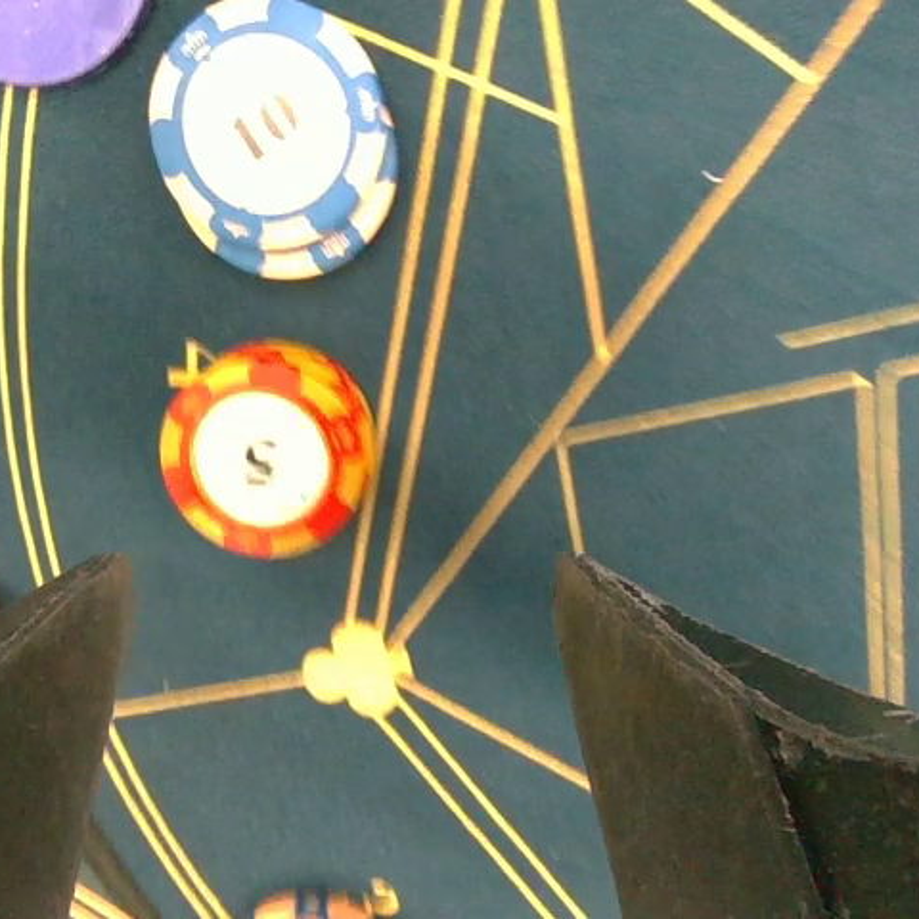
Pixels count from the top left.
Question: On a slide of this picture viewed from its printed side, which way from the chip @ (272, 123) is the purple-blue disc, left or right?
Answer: left

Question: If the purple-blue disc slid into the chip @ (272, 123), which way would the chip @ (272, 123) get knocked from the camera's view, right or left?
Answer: right

